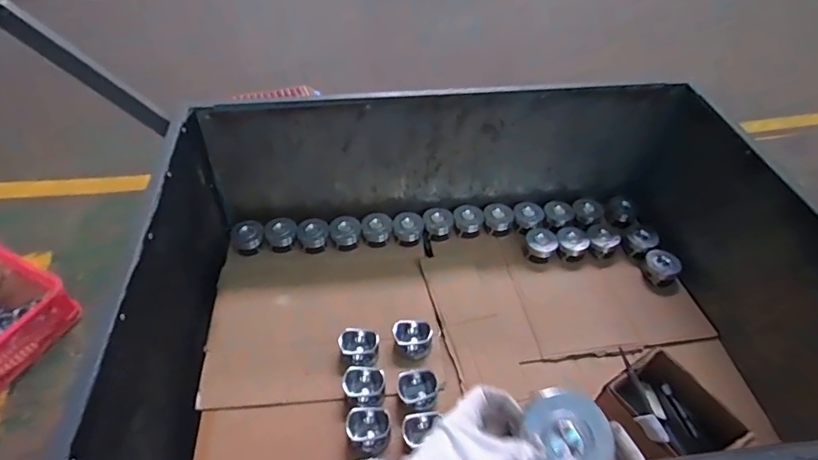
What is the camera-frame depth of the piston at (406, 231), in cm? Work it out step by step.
Opposite edges: (408, 211), (408, 246)
Real size parallel to the image plane ≈ 8.5 cm
Size in pixels = 246 − 211 = 35 px
Focal length ≈ 480 px
Distance from the camera = focal length × real size ÷ size in pixels = 480 × 8.5 ÷ 35 = 116.6 cm
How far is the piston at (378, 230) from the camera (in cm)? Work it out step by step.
Opposite edges: (376, 212), (376, 247)
Real size parallel to the image plane ≈ 8.5 cm
Size in pixels = 247 − 212 = 35 px
Distance from the camera = focal length × real size ÷ size in pixels = 480 × 8.5 ÷ 35 = 116.6 cm
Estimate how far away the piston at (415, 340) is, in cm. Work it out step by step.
Opposite edges: (392, 333), (433, 333)
Real size parallel to the image plane ≈ 8.3 cm
Size in pixels = 433 − 392 = 41 px
Distance from the camera = focal length × real size ÷ size in pixels = 480 × 8.3 ÷ 41 = 97.2 cm
